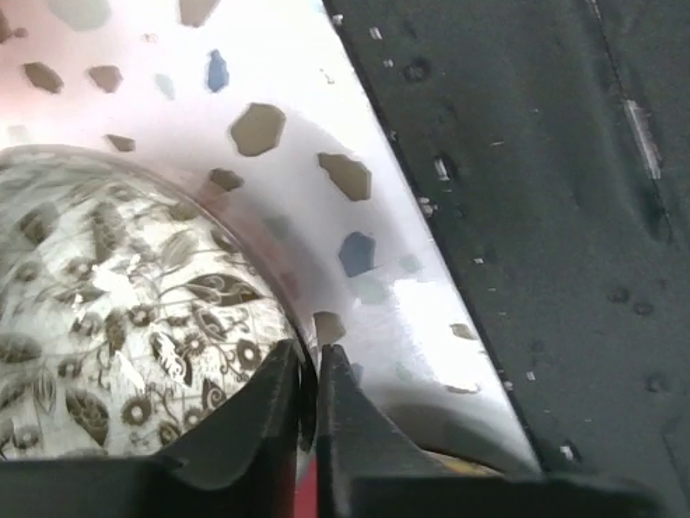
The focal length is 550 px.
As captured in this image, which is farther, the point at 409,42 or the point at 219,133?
the point at 219,133

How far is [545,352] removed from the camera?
17.3 cm

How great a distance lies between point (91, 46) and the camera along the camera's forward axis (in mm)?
169

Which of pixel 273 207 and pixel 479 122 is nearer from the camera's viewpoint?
pixel 479 122

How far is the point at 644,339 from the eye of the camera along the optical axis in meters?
0.16

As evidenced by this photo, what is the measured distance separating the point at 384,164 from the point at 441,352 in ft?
0.21

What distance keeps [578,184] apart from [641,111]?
2.4cm

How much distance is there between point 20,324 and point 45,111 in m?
0.07

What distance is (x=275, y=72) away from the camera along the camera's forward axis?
0.525 ft

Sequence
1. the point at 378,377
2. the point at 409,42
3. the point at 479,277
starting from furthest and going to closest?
1. the point at 378,377
2. the point at 479,277
3. the point at 409,42

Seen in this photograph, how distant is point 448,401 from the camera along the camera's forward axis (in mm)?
189

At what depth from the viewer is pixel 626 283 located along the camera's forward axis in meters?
0.16

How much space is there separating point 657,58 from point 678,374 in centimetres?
9.3

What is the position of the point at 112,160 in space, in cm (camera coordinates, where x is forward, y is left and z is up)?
(18.2, 7.8, 3.3)

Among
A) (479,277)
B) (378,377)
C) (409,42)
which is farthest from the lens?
(378,377)

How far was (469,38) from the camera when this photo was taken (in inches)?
5.67

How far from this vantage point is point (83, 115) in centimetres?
17.7

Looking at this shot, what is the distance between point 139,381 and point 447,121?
4.87 inches

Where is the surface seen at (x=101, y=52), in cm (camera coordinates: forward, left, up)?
(16.9, 7.6, 6.4)

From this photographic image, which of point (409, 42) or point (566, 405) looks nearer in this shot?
point (409, 42)

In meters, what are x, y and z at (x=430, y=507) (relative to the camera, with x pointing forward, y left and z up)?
(0.041, -0.006, -0.019)

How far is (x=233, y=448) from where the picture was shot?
8.0cm

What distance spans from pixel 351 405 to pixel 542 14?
4.26 inches
